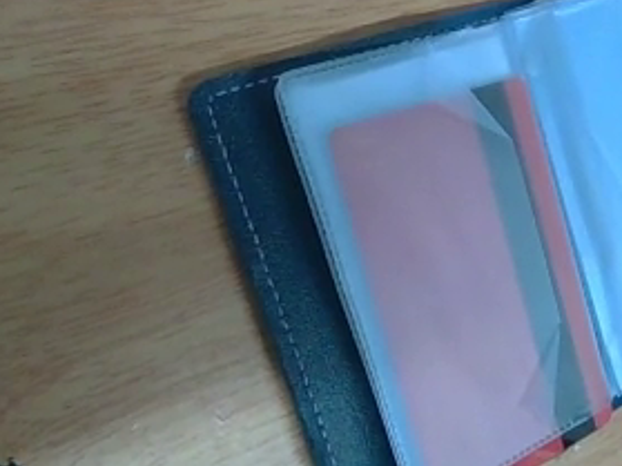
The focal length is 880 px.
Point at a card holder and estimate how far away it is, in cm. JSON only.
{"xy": [489, 128], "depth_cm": 19.3}
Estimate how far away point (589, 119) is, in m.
0.205
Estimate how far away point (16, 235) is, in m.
0.151
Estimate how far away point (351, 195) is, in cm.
17.4
